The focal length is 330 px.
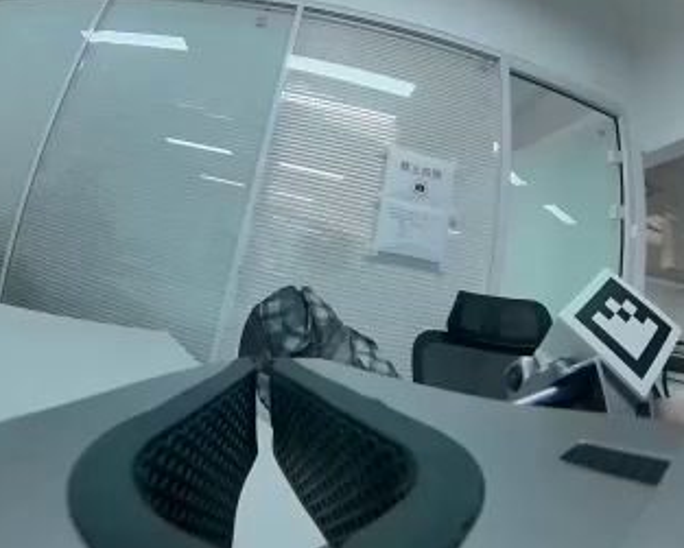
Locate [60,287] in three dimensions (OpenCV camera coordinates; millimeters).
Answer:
(-1160, 111, 1082)

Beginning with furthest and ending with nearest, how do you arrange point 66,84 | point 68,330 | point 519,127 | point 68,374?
1. point 519,127
2. point 66,84
3. point 68,330
4. point 68,374

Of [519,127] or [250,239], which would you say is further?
[519,127]

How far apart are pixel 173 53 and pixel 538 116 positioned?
184.2cm

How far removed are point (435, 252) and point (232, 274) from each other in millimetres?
824

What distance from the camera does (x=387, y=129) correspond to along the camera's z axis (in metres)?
1.348

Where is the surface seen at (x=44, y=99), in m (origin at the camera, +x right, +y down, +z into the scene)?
(-1.389, -0.791, 1.004)

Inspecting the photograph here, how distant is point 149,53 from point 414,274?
154.8 cm

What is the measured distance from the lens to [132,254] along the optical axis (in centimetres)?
114.9

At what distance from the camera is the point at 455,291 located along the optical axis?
141.9 cm

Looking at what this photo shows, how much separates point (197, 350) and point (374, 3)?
1.821m

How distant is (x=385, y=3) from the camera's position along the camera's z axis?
134.3 centimetres

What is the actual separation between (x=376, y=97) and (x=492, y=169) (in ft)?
2.033

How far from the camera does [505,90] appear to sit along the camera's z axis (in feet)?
4.775

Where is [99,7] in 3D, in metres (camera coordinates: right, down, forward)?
(-1.196, -1.353, 1.030)

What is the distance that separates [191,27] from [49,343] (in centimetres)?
146.1

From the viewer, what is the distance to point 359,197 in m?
1.327

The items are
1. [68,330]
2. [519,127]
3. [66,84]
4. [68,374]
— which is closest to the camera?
[68,374]

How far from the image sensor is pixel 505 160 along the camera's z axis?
1447 mm

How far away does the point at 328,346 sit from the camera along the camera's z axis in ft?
0.623

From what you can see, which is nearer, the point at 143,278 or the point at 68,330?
the point at 68,330

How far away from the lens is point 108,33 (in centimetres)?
105.5

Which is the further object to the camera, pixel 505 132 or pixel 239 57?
pixel 505 132
